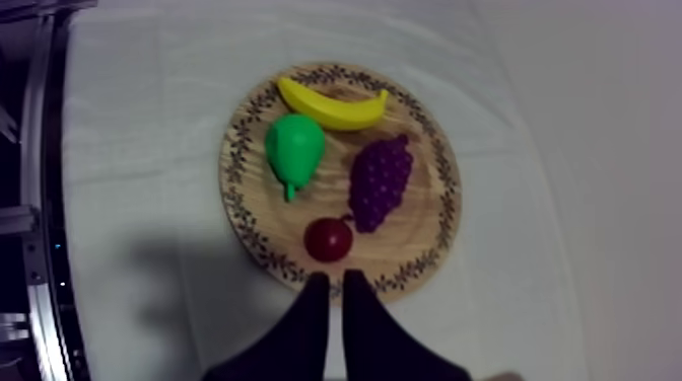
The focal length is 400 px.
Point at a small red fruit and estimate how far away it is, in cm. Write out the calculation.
Location: (328, 238)
Endpoints: (304, 240), (352, 240)
Size in the image = 352 - 304 = 48 px
Actual size ≈ 4.9 cm
Distance from the camera = focal length · actual size / size in the image = 400 · 4.9 / 48 = 40.8 cm
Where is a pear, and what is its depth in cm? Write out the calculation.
Location: (294, 138)
Endpoints: (282, 116), (309, 177)
Size in the image = √((309 - 282)² + (177 - 116)²) = 67 px
Actual size ≈ 7.1 cm
Distance from the camera = focal length · actual size / size in the image = 400 · 7.1 / 67 = 42.4 cm
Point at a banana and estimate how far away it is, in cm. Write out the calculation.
Location: (342, 116)
Endpoints: (285, 100), (383, 112)
Size in the image = √((383 - 285)² + (112 - 100)²) = 99 px
Actual size ≈ 11.9 cm
Distance from the camera = focal length · actual size / size in the image = 400 · 11.9 / 99 = 48.1 cm
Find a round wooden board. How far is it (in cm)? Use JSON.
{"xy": [399, 254], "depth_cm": 45.5}
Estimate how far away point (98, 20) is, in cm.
39.5
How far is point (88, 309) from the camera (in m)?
0.32
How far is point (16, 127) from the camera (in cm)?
32.9
